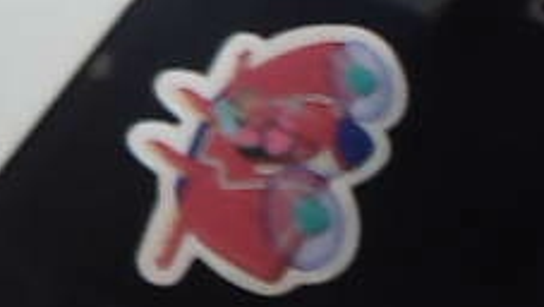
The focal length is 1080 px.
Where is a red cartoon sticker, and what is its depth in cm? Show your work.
Position in the image: (279, 130)
Opposite edges: (142, 160), (384, 160)
Size in the image = 384 - 142 = 242 px
Actual size ~ 3.4 cm
Distance from the camera = focal length * actual size / size in the image = 1080 * 3.4 / 242 = 15.2 cm
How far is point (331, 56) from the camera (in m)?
0.158
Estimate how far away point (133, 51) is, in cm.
15.4
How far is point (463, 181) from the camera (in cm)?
15.3
